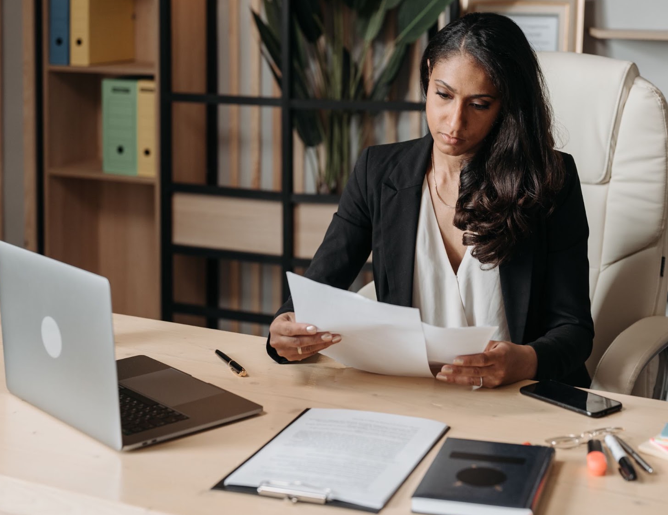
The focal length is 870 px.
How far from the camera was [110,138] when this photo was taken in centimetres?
321

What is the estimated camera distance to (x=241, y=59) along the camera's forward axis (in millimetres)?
3304

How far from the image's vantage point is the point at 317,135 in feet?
10.0

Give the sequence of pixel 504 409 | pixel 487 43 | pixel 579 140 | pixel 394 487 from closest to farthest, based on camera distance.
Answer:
pixel 394 487 → pixel 504 409 → pixel 487 43 → pixel 579 140

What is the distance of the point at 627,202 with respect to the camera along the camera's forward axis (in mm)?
1861

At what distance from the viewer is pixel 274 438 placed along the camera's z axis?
1148 mm

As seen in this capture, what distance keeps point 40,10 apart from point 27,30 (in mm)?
88

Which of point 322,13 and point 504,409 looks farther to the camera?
point 322,13

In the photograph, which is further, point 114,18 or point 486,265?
point 114,18

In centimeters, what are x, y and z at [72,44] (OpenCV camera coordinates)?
(-96, -78, 317)

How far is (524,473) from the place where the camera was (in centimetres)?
102

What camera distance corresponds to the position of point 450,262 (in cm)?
170

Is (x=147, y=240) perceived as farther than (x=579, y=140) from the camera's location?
Yes

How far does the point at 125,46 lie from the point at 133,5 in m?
0.17

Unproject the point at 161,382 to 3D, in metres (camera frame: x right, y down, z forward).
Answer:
(-0.27, 0.19, 1.34)

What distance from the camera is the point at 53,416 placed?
1227 millimetres

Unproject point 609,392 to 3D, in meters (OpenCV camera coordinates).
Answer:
(0.46, 0.23, 1.46)

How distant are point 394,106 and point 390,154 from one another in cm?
104

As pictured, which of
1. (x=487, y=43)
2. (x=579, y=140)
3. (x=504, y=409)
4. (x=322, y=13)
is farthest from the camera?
(x=322, y=13)

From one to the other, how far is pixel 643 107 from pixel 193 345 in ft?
3.47

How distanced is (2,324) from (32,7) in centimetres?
220

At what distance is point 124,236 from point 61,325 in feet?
8.36

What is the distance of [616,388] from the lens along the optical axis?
158cm
